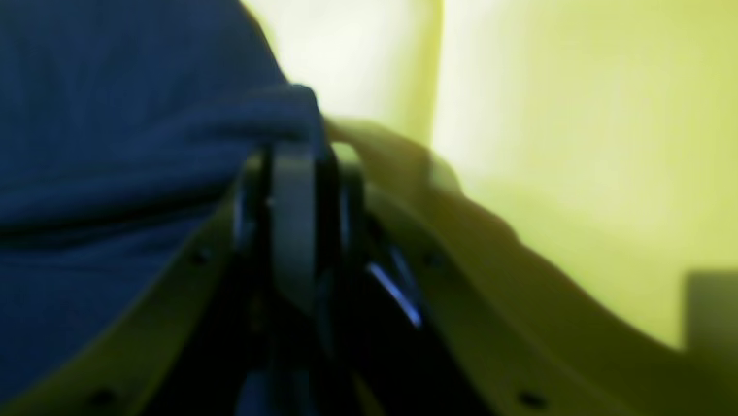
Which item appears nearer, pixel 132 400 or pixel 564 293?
pixel 132 400

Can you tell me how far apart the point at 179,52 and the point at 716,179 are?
0.166 meters

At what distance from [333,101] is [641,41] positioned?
9.3cm

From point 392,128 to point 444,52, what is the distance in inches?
1.17

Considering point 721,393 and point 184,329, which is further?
point 721,393

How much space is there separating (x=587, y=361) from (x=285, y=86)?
121 mm

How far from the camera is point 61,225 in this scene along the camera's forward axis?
17.2 centimetres

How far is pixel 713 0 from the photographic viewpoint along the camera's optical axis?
161mm

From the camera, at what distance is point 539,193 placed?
0.163 metres

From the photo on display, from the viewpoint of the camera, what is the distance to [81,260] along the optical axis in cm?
17.1

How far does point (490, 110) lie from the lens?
0.170 meters

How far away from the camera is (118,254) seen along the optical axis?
168 mm

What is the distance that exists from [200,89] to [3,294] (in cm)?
10.1

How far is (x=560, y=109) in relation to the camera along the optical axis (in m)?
0.166

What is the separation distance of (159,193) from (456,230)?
94 millimetres

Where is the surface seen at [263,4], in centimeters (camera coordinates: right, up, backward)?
(-3.8, 7.3, -18.7)

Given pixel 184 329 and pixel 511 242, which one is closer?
pixel 184 329

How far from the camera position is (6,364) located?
0.170m

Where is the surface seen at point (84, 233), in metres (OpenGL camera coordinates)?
(-0.096, -0.009, -0.171)

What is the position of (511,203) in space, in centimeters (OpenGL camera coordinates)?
(4.2, 0.1, -16.5)

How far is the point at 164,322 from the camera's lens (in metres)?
0.069
